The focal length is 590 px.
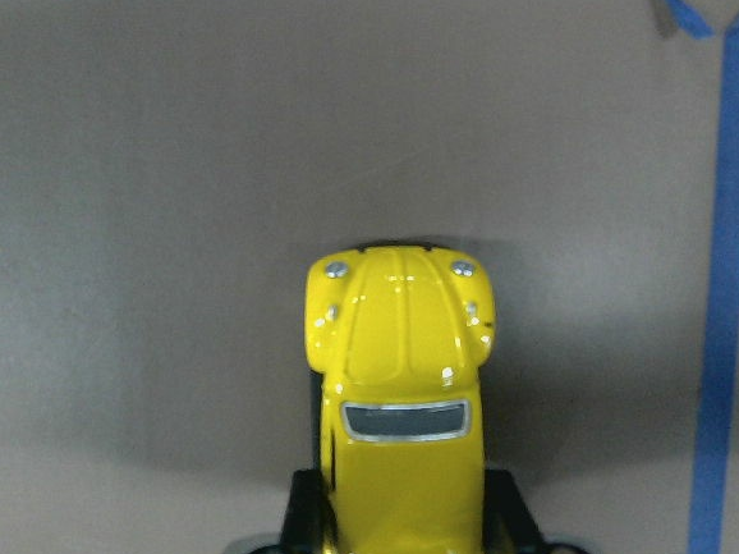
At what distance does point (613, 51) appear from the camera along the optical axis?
0.542 ft

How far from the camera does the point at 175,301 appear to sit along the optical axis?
6.70 inches

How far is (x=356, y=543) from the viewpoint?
0.445ft

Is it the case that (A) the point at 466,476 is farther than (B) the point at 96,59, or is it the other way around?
(B) the point at 96,59

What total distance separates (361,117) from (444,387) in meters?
0.08

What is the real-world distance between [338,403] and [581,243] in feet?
0.28

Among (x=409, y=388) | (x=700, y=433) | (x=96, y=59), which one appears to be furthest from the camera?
(x=700, y=433)

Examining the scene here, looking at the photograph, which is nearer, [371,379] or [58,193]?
[371,379]

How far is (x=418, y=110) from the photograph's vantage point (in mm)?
165

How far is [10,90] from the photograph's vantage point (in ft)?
0.53

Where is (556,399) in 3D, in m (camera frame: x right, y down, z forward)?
(0.056, 0.037, 0.178)

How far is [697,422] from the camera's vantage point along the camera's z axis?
181mm

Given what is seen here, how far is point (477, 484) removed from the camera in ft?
0.45

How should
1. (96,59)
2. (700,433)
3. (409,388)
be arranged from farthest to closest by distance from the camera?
(700,433), (96,59), (409,388)

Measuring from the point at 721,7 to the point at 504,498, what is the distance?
0.14 metres

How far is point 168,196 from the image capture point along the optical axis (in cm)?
16.6

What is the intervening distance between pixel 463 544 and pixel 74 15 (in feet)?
0.55

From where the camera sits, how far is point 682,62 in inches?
6.54

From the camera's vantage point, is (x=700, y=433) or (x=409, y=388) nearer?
(x=409, y=388)

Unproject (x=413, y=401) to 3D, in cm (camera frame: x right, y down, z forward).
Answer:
(1.0, 2.9, 13.6)

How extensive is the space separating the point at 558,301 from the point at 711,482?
7.7cm

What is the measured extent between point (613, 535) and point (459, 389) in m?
0.09

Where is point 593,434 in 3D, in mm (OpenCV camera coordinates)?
(68, 48, 180)
